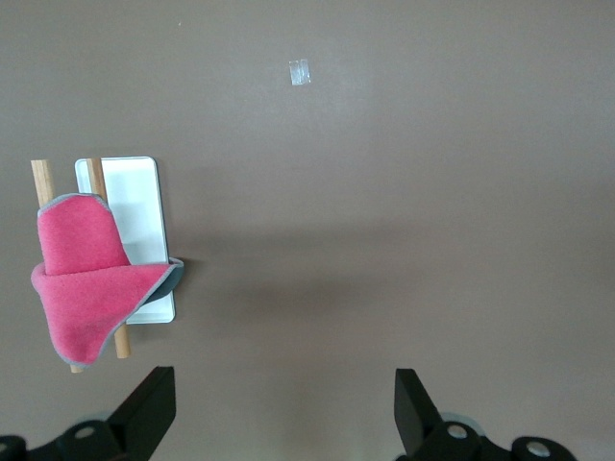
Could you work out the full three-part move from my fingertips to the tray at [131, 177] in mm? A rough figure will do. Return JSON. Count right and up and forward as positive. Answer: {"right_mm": -234, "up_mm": 110, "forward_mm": 350}
